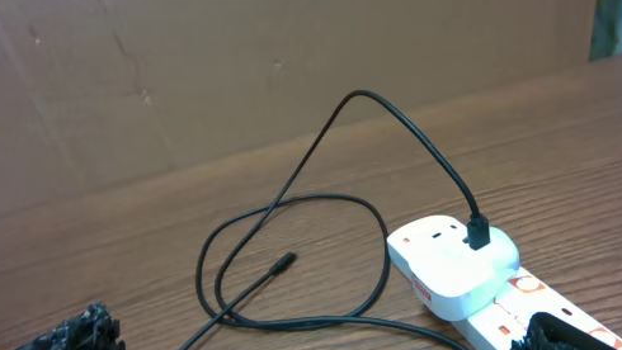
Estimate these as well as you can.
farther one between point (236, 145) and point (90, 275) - point (236, 145)
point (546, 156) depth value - 43.3 centimeters
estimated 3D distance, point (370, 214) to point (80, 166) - 45.9 centimeters
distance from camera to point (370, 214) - 41.9 centimeters
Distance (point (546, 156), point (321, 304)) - 29.3 centimeters
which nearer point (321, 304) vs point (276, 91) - point (321, 304)
